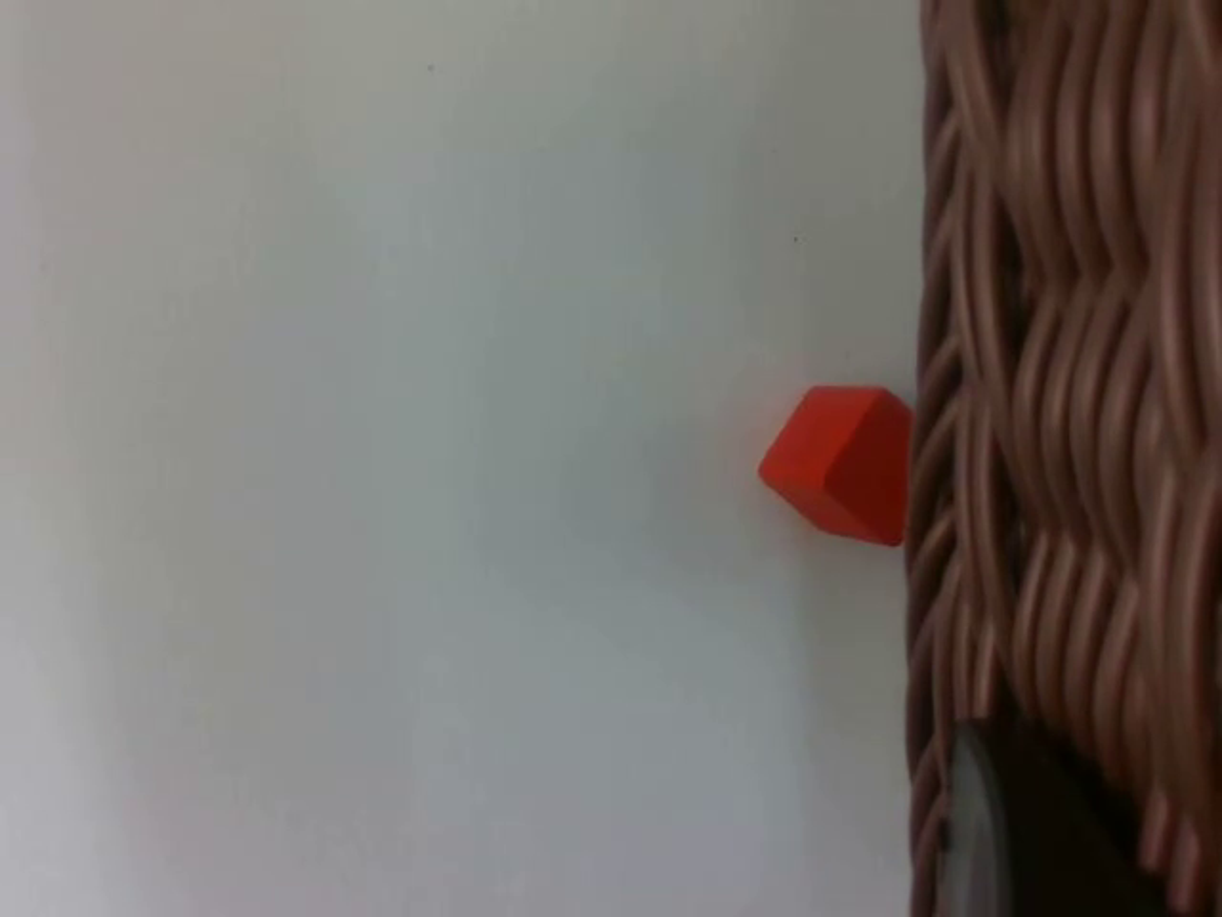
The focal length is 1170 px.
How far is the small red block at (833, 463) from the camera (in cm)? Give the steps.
Actual span ≈ 3.9 cm
Edges: (830, 533), (838, 386)
Apparent span = √((838 − 830)² + (533 − 386)²) = 147 px
Depth = focal length × actual span / apparent span = 1170 × 3.9 / 147 = 31.0 cm
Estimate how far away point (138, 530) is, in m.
0.253
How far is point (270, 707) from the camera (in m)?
0.266
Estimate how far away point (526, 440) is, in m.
0.288
